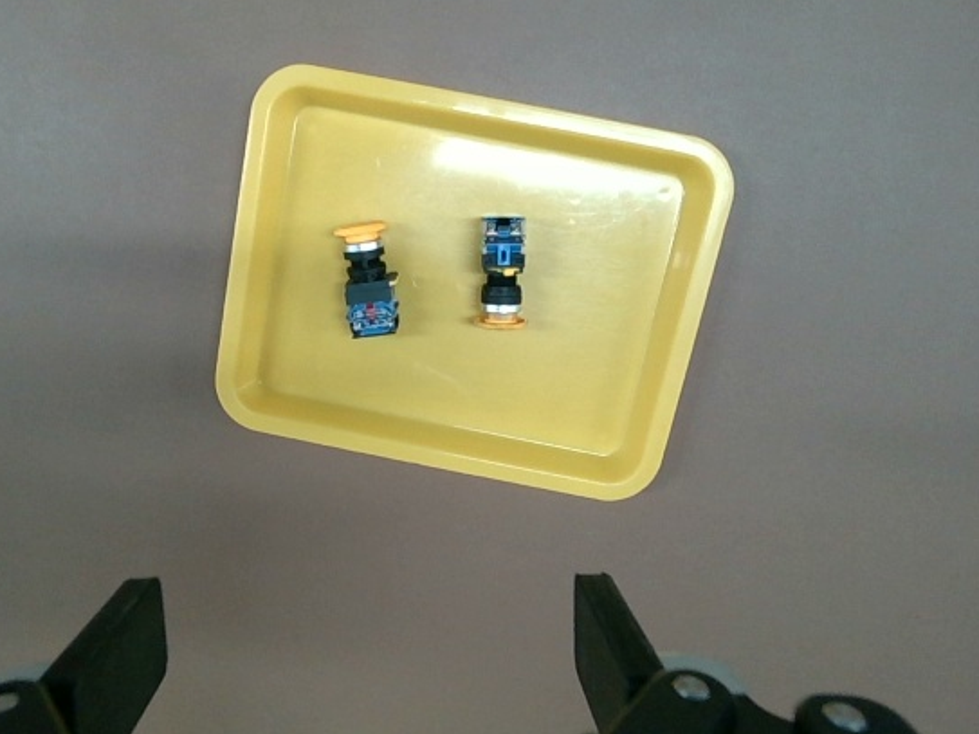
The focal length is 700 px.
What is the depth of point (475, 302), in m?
0.520
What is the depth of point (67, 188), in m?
0.526
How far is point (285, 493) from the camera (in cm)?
55.8
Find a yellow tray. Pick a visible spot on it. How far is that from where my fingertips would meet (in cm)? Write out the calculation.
Where the fingertips would meet: pixel (369, 587), depth ≈ 16.4 cm
Yellow tray: pixel (561, 403), depth ≈ 52.9 cm
Forward = object depth - fingertip depth = 52.9 - 16.4 = 36.5 cm
Right of the fingertips ≈ 12.2 cm
Down from the fingertips ≈ -0.7 cm
Distance = sqrt(forward^2 + right^2 + down^2) = sqrt(36.5^2 + 12.2^2 + (-0.7)^2) = 38.5 cm
